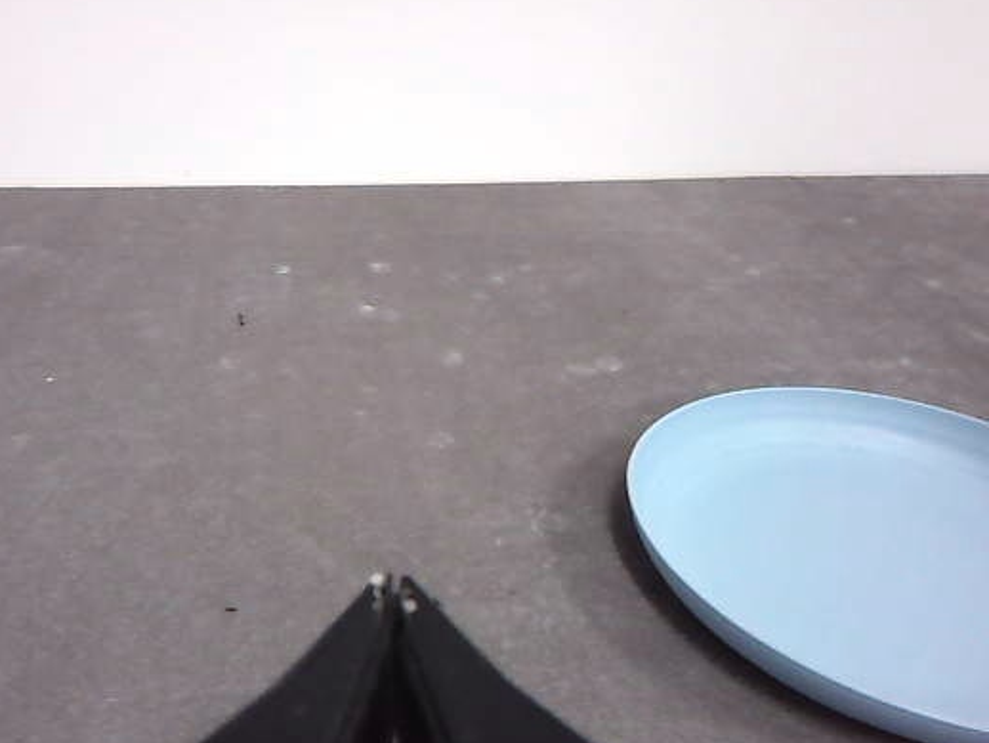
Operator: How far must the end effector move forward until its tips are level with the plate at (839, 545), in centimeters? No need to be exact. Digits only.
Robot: 18
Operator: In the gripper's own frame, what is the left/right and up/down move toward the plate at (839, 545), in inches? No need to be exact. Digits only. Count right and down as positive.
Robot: [+7, +3]
